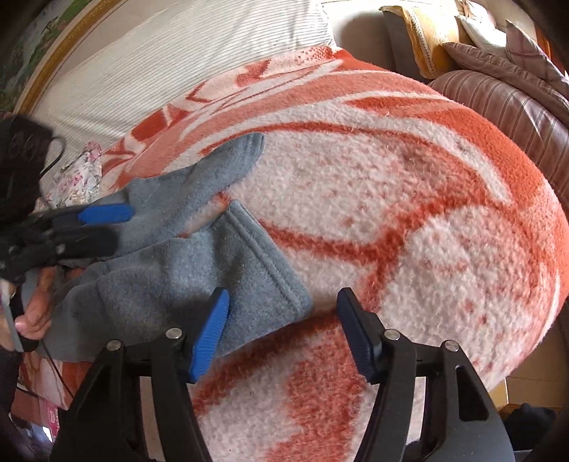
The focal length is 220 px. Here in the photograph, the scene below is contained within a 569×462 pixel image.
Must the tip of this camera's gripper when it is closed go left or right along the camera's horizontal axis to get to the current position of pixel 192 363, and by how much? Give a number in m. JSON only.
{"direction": "left", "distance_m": 0.032}

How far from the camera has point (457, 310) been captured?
94 mm

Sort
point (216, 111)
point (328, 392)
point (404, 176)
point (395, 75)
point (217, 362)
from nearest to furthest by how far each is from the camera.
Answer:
1. point (328, 392)
2. point (217, 362)
3. point (404, 176)
4. point (395, 75)
5. point (216, 111)

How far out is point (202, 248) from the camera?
155 millimetres

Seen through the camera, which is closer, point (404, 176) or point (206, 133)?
point (404, 176)

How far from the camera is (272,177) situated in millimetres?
210

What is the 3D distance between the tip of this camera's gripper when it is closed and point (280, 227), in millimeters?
57

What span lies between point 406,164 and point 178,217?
0.730 feet

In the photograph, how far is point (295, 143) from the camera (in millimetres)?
231

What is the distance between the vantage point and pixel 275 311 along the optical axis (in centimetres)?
11.9

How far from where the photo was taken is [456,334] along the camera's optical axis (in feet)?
0.291

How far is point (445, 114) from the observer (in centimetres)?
17.9

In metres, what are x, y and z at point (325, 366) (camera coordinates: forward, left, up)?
(0.108, -0.025, -0.075)

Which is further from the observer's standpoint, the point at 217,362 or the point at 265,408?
the point at 217,362

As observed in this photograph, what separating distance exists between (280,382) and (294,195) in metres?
0.143

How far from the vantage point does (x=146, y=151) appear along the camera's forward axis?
0.425 metres

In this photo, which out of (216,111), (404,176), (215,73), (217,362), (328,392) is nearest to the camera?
(328,392)

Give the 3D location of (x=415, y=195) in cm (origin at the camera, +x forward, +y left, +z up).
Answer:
(14.1, -10.0, 2.9)

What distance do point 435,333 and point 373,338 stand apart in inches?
2.38

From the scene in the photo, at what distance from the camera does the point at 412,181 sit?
0.488ft

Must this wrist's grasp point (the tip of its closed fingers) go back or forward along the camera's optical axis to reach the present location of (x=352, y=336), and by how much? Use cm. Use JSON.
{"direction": "back", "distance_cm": 4.3}

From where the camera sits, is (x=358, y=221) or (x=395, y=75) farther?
(x=395, y=75)

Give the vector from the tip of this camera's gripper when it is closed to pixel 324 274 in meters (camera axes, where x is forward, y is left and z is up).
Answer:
(0.006, -0.026, 0.012)

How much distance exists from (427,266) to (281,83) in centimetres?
42.5

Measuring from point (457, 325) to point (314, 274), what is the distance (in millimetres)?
100

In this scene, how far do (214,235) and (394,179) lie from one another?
5.93 inches

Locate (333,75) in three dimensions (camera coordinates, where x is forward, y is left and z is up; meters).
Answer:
(0.323, -0.095, 0.300)
